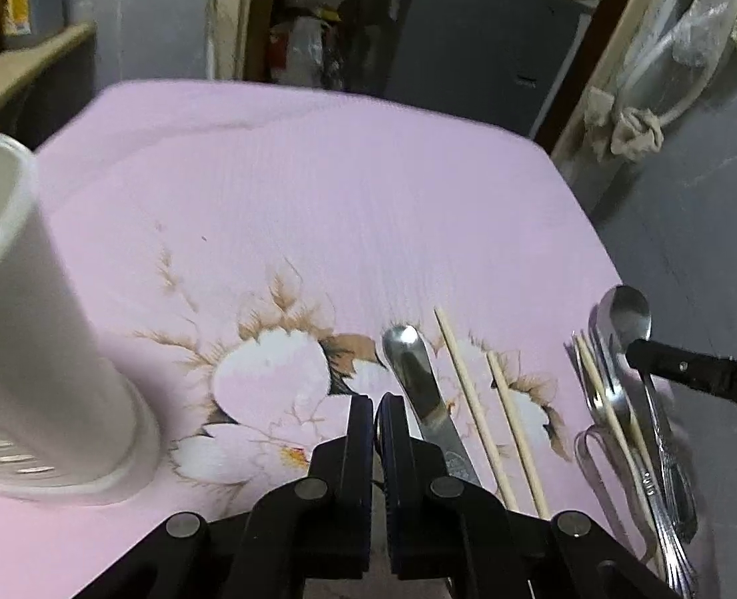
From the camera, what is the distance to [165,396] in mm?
161

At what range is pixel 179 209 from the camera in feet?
0.720

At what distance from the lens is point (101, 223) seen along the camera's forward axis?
199mm

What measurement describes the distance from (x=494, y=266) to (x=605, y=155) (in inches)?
22.89

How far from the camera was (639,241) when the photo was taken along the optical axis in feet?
2.353

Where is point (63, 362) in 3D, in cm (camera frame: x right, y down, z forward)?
(-7.2, 1.5, 7.7)

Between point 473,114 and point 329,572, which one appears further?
point 473,114

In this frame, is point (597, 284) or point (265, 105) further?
point (265, 105)

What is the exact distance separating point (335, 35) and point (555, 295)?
61.14 inches

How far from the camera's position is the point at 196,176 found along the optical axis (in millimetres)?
238

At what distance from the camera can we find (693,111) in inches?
21.04

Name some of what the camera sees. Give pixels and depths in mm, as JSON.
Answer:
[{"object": "worktop", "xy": [261, 183], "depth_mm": 249}, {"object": "steel knife", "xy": [425, 391], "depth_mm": 189}]

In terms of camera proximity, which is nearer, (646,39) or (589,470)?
(589,470)

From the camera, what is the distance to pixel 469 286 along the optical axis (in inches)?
9.52

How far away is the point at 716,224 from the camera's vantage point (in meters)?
0.520

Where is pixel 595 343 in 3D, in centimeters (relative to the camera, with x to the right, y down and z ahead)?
(14.3, 2.8, 23.0)

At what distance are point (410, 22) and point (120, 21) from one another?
0.658m

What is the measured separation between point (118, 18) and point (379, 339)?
662mm
